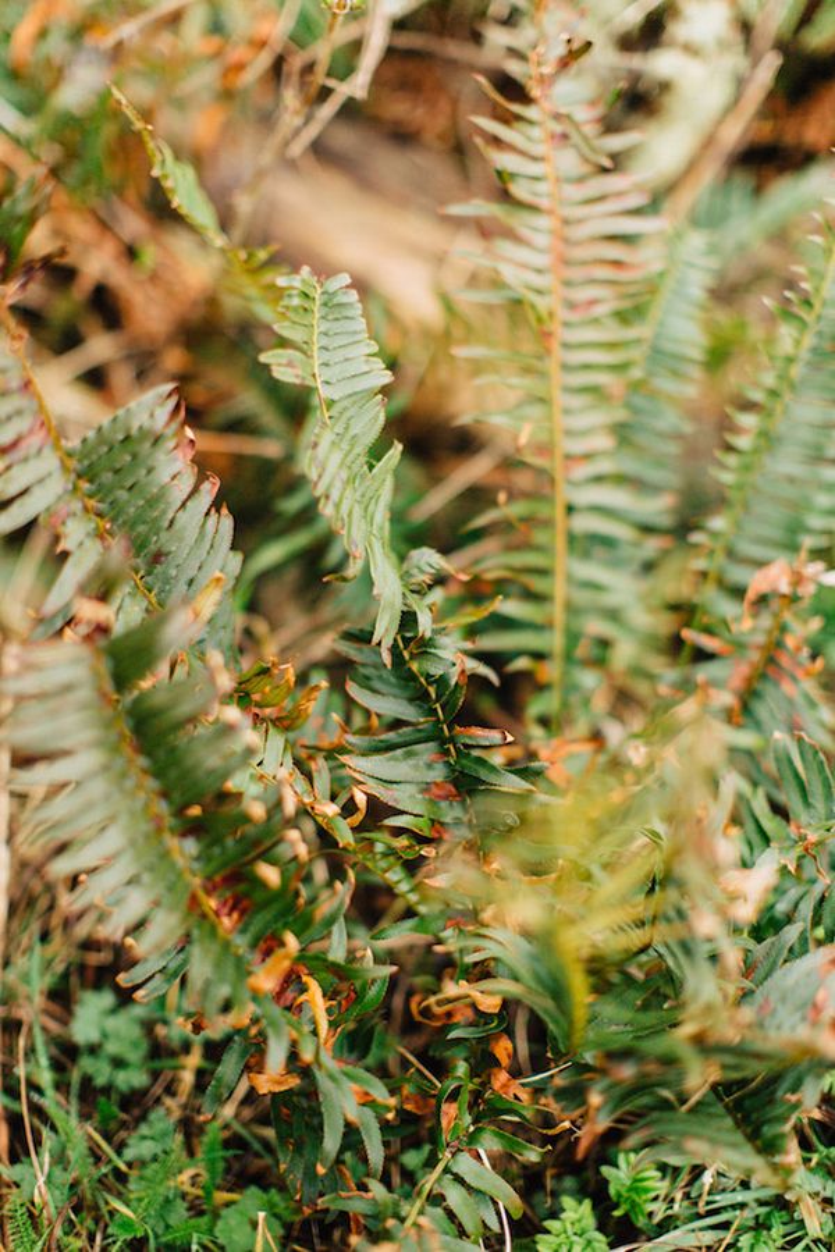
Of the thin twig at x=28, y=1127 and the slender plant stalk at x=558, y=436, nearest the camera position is the thin twig.
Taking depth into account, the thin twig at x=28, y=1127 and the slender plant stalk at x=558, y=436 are 45 cm apart.
